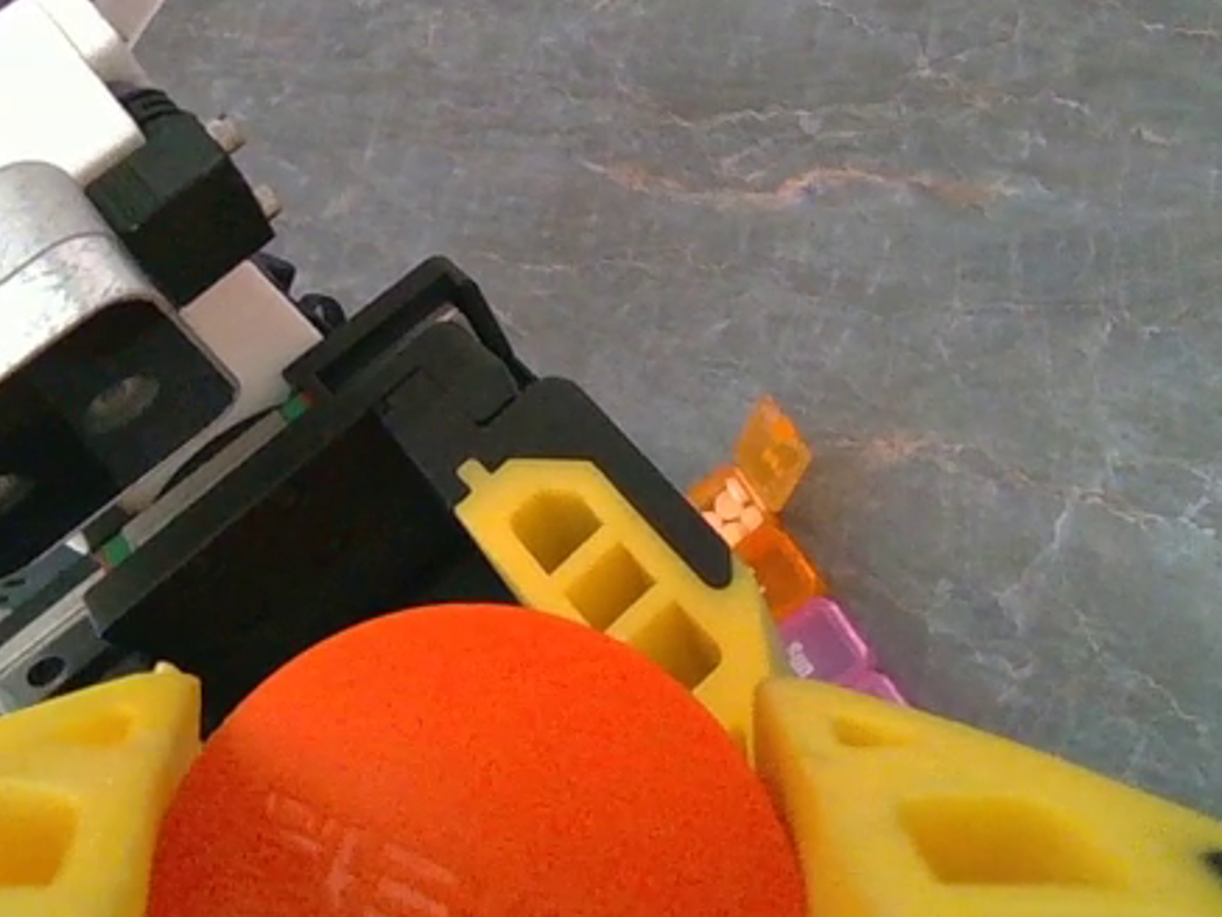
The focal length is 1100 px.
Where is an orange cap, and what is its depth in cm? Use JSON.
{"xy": [471, 800], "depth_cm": 7.8}
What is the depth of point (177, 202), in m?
0.129
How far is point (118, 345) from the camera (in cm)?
12.0
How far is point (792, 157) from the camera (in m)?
0.447
